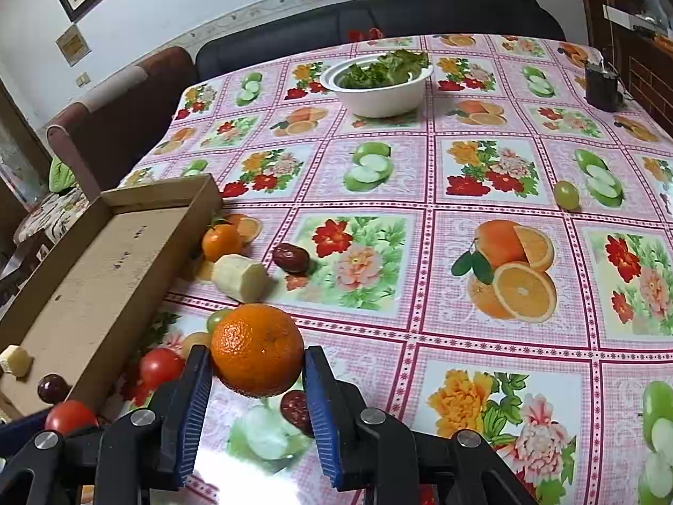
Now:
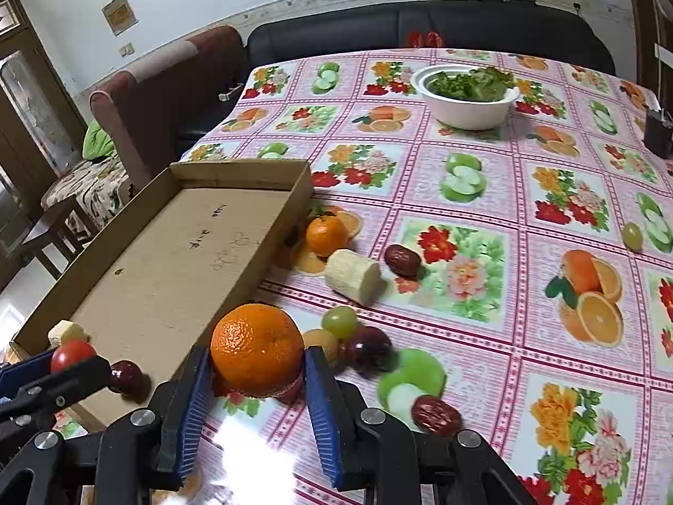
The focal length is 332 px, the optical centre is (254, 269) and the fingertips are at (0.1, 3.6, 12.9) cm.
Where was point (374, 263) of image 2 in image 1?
[257, 264]
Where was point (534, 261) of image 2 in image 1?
[440, 239]
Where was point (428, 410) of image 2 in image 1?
[293, 407]
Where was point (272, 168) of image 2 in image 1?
[180, 186]
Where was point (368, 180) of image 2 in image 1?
[274, 183]
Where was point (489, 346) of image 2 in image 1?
[379, 335]
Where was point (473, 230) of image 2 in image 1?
[372, 217]
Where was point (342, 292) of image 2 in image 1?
[232, 296]
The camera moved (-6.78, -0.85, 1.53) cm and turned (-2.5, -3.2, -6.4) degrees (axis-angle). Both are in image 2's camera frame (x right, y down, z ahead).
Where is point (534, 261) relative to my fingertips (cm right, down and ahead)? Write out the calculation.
Same point in image 1: (440, 239)
Lens distortion: too large to triangulate
Depth by eye ≈ 18.7 cm
Right of the camera ≈ 21.5 cm
Down from the camera ≈ -0.6 cm
Offset = (right, down, depth) − fingertips = (21.5, -0.6, 18.7) − (0.1, 3.6, 12.9) = (21.4, -4.2, 5.8) cm
Between the fingers? no
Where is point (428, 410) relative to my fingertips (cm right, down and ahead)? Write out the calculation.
Same point in image 1: (293, 407)
Lens distortion: too large to triangulate
Depth by eye ≈ 14.2 cm
Right of the camera ≈ 8.9 cm
Down from the camera ≈ 7.3 cm
Offset = (right, down, depth) − fingertips = (8.9, 7.3, 14.2) − (0.1, 3.6, 12.9) = (8.8, 3.7, 1.3) cm
Between the fingers? no
